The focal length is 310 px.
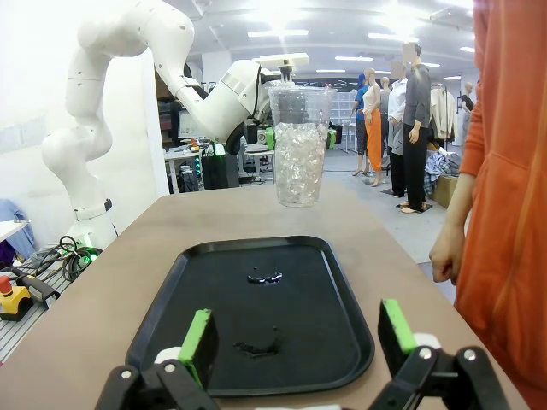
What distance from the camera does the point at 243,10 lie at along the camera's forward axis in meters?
3.474

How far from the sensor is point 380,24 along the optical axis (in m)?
3.822

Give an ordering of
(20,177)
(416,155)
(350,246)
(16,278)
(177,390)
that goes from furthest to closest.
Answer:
1. (416,155)
2. (20,177)
3. (16,278)
4. (350,246)
5. (177,390)

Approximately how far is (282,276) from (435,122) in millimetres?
4295

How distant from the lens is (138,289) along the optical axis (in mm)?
437

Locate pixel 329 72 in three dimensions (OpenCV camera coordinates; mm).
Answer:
(1130, -2627, 5261)

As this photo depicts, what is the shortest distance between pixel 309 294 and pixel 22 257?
233.9 cm

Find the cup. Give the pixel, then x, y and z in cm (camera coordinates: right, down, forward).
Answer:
[300, 145], at (3.9, -8.3, 36.7)

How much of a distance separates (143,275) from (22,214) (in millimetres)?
2167

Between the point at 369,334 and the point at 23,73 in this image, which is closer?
the point at 369,334

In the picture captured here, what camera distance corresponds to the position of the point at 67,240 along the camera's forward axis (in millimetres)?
733

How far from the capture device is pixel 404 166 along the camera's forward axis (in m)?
3.461

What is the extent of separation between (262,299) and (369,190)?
13.016 ft

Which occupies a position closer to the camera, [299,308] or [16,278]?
[299,308]

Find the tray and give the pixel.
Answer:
(171, 290)

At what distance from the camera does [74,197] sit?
0.754 m

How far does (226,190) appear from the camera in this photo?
956mm

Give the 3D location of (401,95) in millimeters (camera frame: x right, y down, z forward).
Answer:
(1537, -1381, 3198)

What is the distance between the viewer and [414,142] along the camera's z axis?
2845 millimetres
